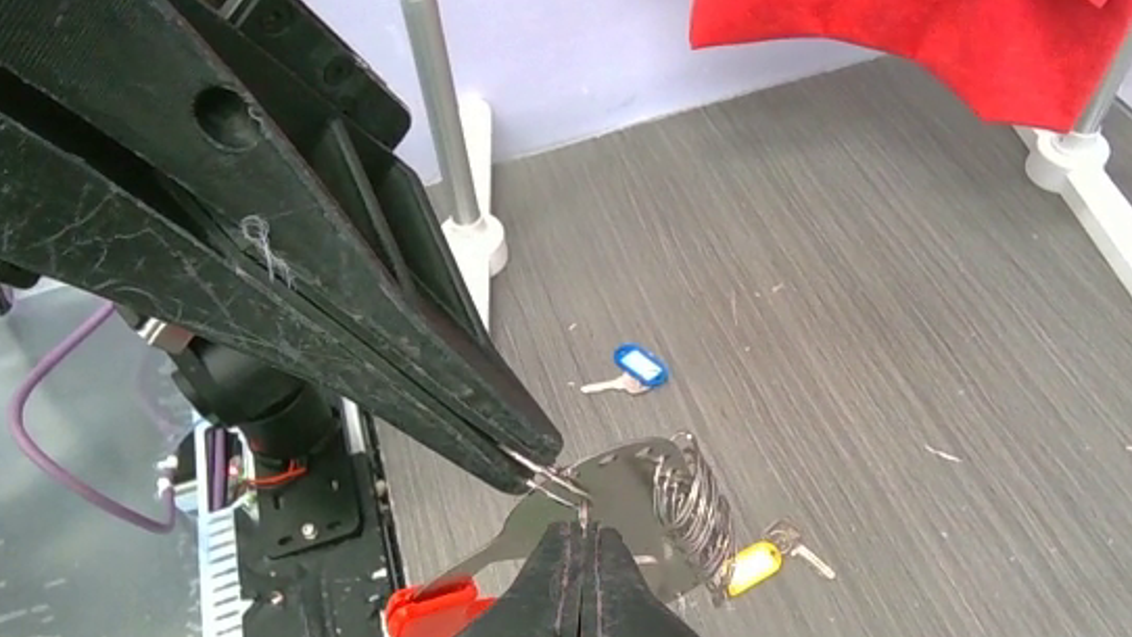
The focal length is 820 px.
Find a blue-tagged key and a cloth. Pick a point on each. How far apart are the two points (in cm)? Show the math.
Blue-tagged key: pixel (644, 372), depth ≈ 61.4 cm
Cloth: pixel (1020, 46), depth ≈ 50.7 cm
Difference in the image plane ≈ 30.1 cm
Depth difference = 61.4 - 50.7 = 10.7 cm
Distance = √(difference in the image plane² + depth difference²) = √(30.1² + 10.7²) = 31.9 cm
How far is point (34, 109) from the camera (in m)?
0.112
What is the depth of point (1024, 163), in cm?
70.1
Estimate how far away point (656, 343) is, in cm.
63.5
